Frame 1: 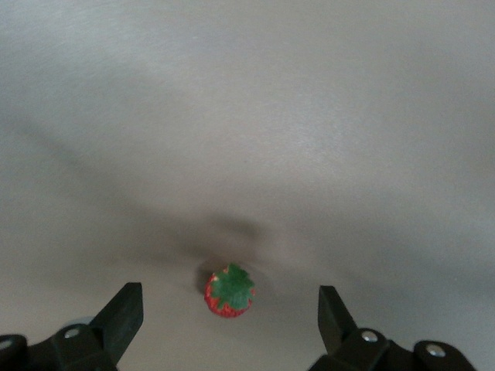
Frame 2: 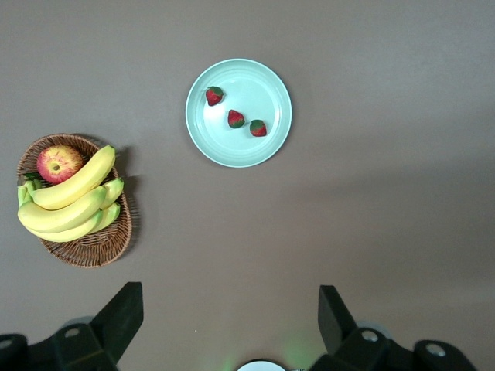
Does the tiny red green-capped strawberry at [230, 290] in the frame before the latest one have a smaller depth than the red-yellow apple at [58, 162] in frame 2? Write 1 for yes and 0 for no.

1

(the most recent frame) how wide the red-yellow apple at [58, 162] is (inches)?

About 3.0 inches

